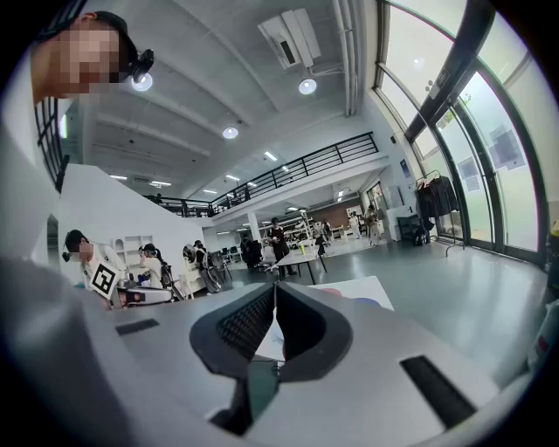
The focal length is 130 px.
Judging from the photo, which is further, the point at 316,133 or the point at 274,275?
the point at 316,133

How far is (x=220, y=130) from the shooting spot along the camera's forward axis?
485.6cm

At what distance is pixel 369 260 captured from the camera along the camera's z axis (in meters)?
2.801

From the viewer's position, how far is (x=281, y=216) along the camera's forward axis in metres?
7.488

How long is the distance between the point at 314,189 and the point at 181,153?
6.480 m

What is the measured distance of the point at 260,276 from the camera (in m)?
4.195

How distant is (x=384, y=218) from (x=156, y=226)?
725.1 cm

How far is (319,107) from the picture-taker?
409.6 cm

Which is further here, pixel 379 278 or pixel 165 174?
pixel 165 174

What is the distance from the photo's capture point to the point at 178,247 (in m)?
3.341

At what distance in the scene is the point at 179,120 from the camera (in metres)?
3.813

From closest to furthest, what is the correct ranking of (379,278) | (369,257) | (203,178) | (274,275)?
1. (379,278)
2. (369,257)
3. (274,275)
4. (203,178)

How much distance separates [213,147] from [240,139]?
59.14 inches

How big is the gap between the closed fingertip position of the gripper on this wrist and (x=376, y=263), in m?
3.422

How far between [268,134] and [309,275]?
543.6 cm

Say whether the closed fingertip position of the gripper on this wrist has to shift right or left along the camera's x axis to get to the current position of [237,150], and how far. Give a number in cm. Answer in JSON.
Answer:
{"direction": "left", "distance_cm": 190.5}

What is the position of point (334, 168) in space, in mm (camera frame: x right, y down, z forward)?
(1833, -1713, 3932)

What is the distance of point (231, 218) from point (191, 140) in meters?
4.137

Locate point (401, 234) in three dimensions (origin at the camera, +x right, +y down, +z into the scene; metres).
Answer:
(3.707, 0.412, 3.131)

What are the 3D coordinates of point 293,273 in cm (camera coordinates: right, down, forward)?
(41.7, 151.5, 361.0)

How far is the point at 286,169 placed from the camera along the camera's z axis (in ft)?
16.372

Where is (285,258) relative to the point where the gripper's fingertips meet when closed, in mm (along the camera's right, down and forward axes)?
(136, 681, 2375)

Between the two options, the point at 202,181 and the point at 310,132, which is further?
the point at 202,181

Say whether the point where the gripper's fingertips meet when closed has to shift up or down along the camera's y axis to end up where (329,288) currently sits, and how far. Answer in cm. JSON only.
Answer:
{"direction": "down", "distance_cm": 42.3}

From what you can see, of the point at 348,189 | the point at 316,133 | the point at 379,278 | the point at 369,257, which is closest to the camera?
the point at 379,278

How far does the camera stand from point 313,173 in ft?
14.336

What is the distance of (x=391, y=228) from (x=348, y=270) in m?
2.373
